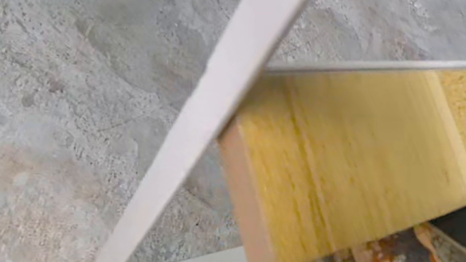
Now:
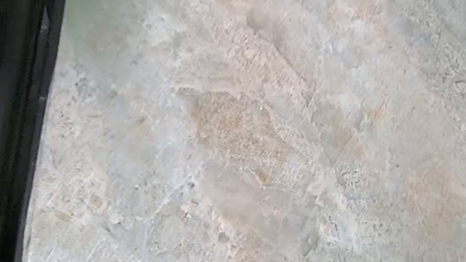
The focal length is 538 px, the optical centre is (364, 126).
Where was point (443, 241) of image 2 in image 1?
out of view
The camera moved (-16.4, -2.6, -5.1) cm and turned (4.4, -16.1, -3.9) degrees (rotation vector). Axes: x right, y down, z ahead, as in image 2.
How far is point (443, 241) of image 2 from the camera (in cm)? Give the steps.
Same point in image 1: out of view, so can't triangulate
Depth by eye: about 28.0 cm
